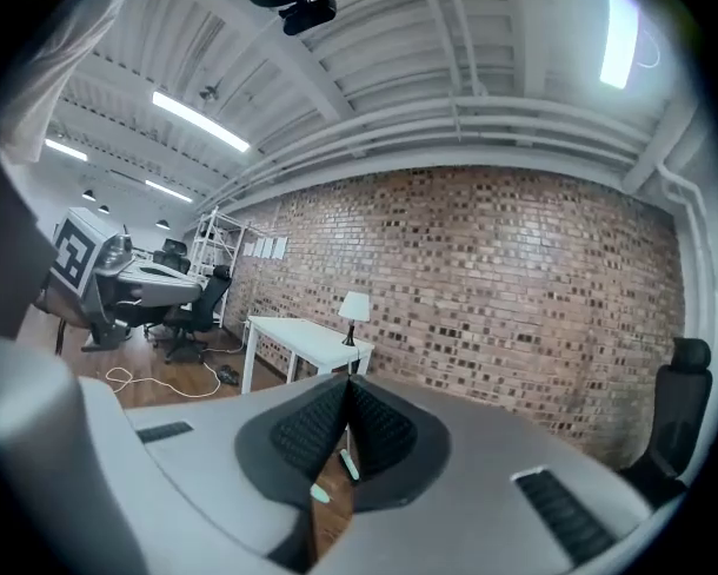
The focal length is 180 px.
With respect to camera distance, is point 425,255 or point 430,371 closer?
point 430,371

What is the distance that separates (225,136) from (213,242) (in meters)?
1.656

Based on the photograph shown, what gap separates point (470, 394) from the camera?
96.2cm

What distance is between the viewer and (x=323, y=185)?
1901 millimetres

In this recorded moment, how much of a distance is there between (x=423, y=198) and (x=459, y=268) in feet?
2.119

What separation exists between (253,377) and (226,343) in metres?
0.928

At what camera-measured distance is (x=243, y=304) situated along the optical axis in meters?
2.282

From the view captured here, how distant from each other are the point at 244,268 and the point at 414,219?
8.172 ft

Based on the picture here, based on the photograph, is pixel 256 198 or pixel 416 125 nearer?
pixel 416 125

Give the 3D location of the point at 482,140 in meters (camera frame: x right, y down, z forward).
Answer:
(1.103, -1.279, 1.109)

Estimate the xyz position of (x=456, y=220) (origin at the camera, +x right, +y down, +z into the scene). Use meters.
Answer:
(0.725, -0.489, 1.182)

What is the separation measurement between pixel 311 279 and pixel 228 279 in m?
0.986

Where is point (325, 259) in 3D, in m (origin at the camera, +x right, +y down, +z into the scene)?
(-0.325, -0.269, 1.685)

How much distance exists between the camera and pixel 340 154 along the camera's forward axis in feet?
5.077

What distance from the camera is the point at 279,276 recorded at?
77.54 inches

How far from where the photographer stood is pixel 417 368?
115.5 cm

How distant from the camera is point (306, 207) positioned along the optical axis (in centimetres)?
195.6

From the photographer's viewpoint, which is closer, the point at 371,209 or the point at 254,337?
the point at 254,337

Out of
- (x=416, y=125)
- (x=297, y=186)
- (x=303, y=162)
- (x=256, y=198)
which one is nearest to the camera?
(x=416, y=125)

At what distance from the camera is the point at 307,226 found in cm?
188.3

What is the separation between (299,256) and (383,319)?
1.153 metres

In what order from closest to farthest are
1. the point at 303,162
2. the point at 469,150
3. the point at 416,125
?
the point at 416,125 → the point at 469,150 → the point at 303,162

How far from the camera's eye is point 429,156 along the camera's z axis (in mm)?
1330
